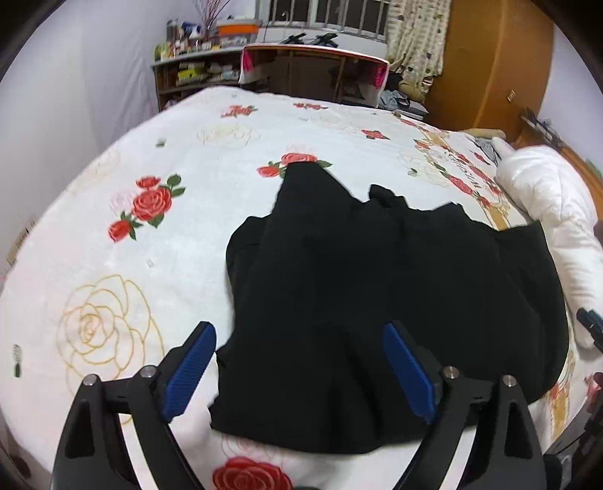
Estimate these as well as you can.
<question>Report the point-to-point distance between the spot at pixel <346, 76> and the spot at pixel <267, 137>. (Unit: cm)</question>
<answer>125</answer>
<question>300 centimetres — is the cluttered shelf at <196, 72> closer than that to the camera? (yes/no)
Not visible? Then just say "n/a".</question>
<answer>yes</answer>
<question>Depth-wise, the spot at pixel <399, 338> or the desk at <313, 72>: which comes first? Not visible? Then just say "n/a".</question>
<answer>spot at pixel <399, 338></answer>
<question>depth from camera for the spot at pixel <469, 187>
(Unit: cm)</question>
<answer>56</answer>
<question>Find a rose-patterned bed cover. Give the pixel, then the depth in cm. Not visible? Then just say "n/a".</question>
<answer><113, 234>, 27 centimetres</answer>
